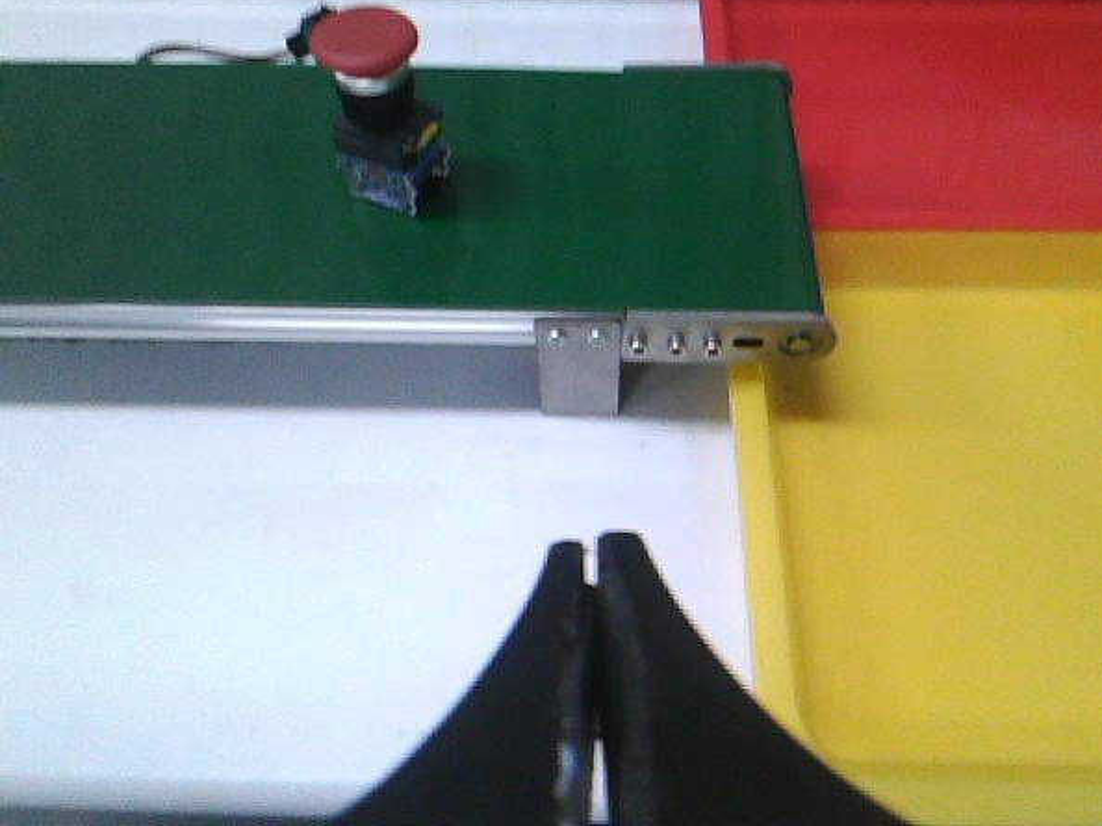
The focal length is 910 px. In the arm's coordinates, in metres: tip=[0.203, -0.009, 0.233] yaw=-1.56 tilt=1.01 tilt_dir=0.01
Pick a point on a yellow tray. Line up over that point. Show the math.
Yellow tray: at (967, 481)
Where the gripper would land: below the picture
Gap right in the picture ≈ 0.146 m
Gap up in the picture ≈ 0.139 m
Picture right, in the arm's axes = (cos(yaw), sin(yaw)) = (cos(-1.56), sin(-1.56)) = (0.011, -1.000)
Picture up, in the arm's axes = (-sin(yaw), cos(yaw)) = (1.000, 0.011)
Move = gap right × picture right + gap up × picture up = 0.146 × (0.011, -1.000) + 0.139 × (1.000, 0.011) = (0.141, -0.144) m
Target = tip + move = (0.203, -0.009) + (0.141, -0.144) = (0.344, -0.153) m
Distance to move = √(0.141² + (-0.144)²) = 0.202 m
Lined up to begin with (within 0.02 m)? 0.202 ≥ 0.02, so no
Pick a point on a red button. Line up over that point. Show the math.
Red button: at (364, 41)
Where the gripper would land: below the picture
Gap right in the picture ≈ -0.082 m
Gap up in the picture ≈ 0.247 m
Picture right, in the arm's axes = (cos(yaw), sin(yaw)) = (cos(-1.56), sin(-1.56)) = (0.011, -1.000)
Picture up, in the arm's axes = (-sin(yaw), cos(yaw)) = (1.000, 0.011)
Move = gap right × picture right + gap up × picture up = -0.082 × (0.011, -1.000) + 0.247 × (1.000, 0.011) = (0.246, 0.085) m
Target = tip + move = (0.203, -0.009) + (0.246, 0.085) = (0.449, 0.076) m
Distance to move = √(0.246² + 0.085²) = 0.260 m
Lined up to begin with (within 0.02 m)? 0.260 ≥ 0.02, so no
